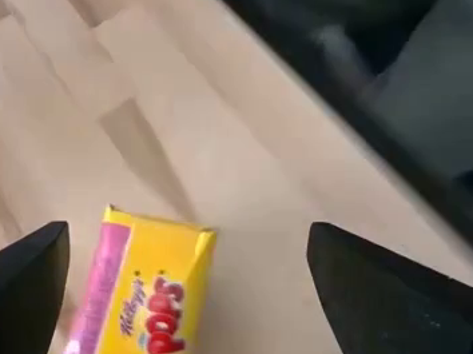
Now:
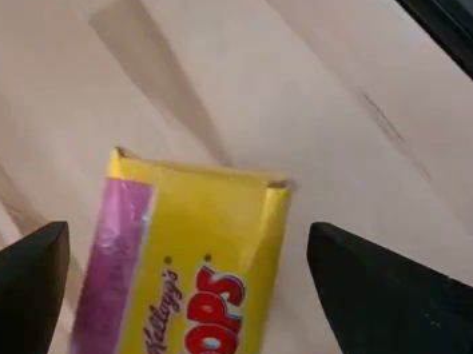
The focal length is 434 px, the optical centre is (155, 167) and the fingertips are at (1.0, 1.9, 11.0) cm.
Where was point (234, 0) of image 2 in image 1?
[209, 108]
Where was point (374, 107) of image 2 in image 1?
[307, 188]
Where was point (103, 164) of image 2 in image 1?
[99, 217]
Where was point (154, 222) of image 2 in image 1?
[130, 249]
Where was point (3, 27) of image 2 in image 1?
[32, 122]
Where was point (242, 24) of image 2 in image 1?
[214, 126]
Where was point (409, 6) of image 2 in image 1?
[347, 118]
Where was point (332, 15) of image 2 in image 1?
[285, 123]
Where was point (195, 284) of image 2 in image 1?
[153, 288]
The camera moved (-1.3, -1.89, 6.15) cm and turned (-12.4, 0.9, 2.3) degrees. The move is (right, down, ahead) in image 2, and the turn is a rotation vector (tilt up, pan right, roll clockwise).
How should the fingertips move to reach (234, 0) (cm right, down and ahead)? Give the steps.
In image 1: (209, 108)
Lens distortion: small
Corrected for the turn = (209, 108) rotated by (12.4, -0.9, -2.3) degrees = (200, 6)
Shift in x = 200 - 234 = -34 px
Pixels from centre = 200 - 155 = 45 px
Depth = (focal length · move right - pixels from centre · move ahead) / shift = (434 · (-1.3) - 45 · 6.15) / (-34) = (-564.2 - 276.75) / (-34) = -840.95 / (-34) = 24.7 cm
Right of the camera = (x - centre x) · depth / focal length = (234 - 155) · 24.7 / 434 = 4.5 cm
Down from the camera = (y - centre y) · depth / focal length = (0 - 167) · 24.7 / 434 = -9.5 cm
From the fingertips = (right, down, depth) - fingertips = (4.5, -9.5, 24.7) - (1.0, 1.9, 11.0) = (3.5, -11.4, 13.7) cm
Between the fingers? no
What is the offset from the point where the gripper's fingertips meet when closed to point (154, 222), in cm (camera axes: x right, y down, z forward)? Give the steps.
In image 1: (130, 249)
Lens distortion: small
Corrected for the turn = (130, 249) rotated by (12.4, -0.9, -2.3) degrees = (125, 155)
Shift in y = 155 - 222 = -67 px
Pixels from centre = 155 - 167 = -12 px
Depth = (focal length · move down - pixels from centre · move ahead) / shift = (434 · (-1.89) - (-12) · 6.15) / (-67) = (-820.26 - (-73.8)) / (-67) = -746.46 / (-67) = 11.1 cm
Right of the camera = (x - centre x) · depth / focal length = (154 - 155) · 11.1 / 434 = 0.0 cm
Down from the camera = (y - centre y) · depth / focal length = (222 - 167) · 11.1 / 434 = 1.4 cm
From the fingertips = (right, down, depth) - fingertips = (0.0, 1.4, 11.1) - (1.0, 1.9, 11.0) = (-1.0, -0.5, 0.1) cm
Between the fingers? yes
